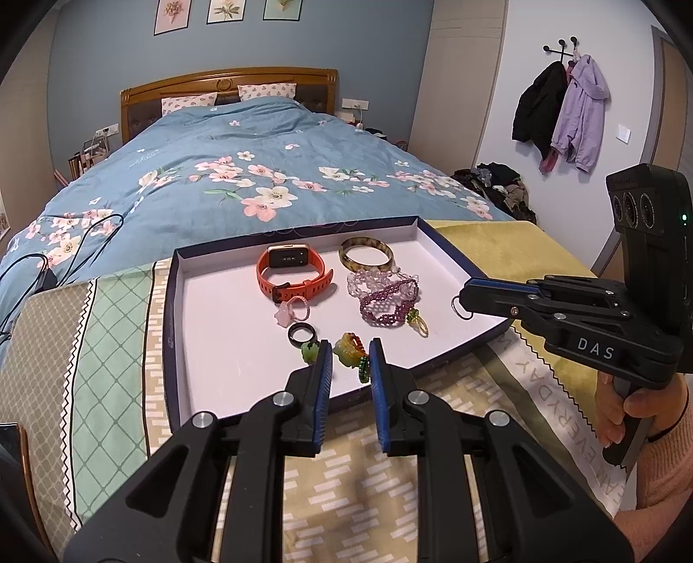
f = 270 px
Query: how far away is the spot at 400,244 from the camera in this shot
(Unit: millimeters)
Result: About 340 mm
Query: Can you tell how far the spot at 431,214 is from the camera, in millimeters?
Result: About 625 mm
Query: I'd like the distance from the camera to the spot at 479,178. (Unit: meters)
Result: About 1.512 m
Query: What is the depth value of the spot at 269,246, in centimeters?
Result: About 27.5 cm
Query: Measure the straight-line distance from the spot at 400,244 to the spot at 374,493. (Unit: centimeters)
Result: About 28.5 cm
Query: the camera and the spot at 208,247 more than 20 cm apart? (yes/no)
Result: Yes
